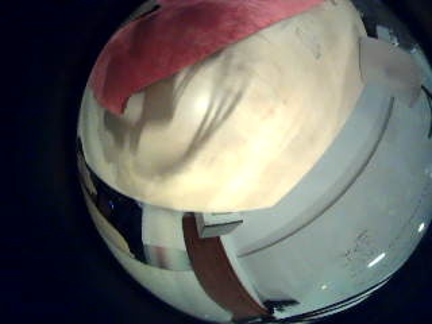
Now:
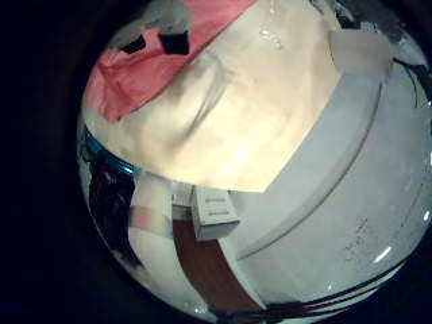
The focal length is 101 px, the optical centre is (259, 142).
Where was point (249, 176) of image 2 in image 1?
[261, 196]
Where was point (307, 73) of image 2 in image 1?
[338, 84]
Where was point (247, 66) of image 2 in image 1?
[276, 75]
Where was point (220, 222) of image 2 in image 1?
[223, 222]
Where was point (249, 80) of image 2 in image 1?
[276, 95]
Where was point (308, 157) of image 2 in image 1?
[316, 162]
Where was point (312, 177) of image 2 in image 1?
[319, 183]
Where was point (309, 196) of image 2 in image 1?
[314, 201]
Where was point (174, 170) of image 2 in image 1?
[179, 202]
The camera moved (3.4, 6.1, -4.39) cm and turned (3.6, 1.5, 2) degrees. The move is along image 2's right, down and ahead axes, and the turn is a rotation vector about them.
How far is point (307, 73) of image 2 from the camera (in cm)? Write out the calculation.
In image 1: (338, 84)
Lens distortion: too large to triangulate
Depth ≈ 21.4 cm
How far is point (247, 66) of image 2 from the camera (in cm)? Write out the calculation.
In image 1: (276, 75)
Lens distortion: too large to triangulate
Depth ≈ 14.9 cm
